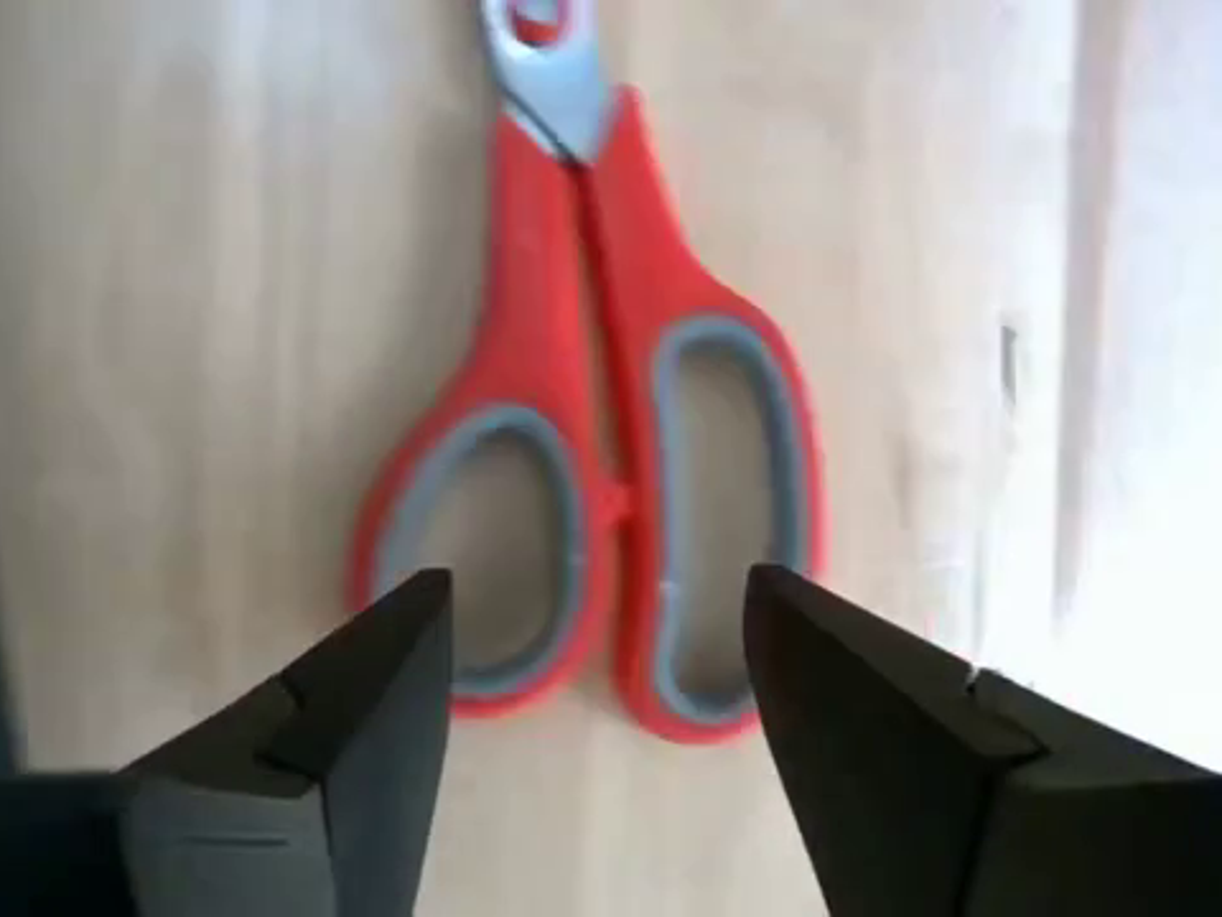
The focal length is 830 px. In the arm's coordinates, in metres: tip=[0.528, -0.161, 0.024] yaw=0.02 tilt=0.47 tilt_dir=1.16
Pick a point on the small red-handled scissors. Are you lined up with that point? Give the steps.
Small red-handled scissors: at (591, 485)
Spot straight below the gripper: (578, 590)
Offset right in the image ~ 0.002 m
Offset up in the image ~ 0.015 m
Image right, in the arm's axes = (cos(yaw), sin(yaw)) = (cos(0.02), sin(0.02)) = (1.000, 0.020)
Image up, in the arm's axes = (-sin(yaw), cos(yaw)) = (-0.020, 1.000)
Move = offset right * image right + offset up * image up = 0.002 * (1.000, 0.020) + 0.015 * (-0.020, 1.000) = (0.002, 0.015) m
Target = tip + move = (0.528, -0.161) + (0.002, 0.015) = (0.530, -0.146) m
Distance to move = sqrt(0.002**2 + 0.015**2) = 0.015 m
Lined up (within 0.02 m)? 0.015 < 0.02, so yes
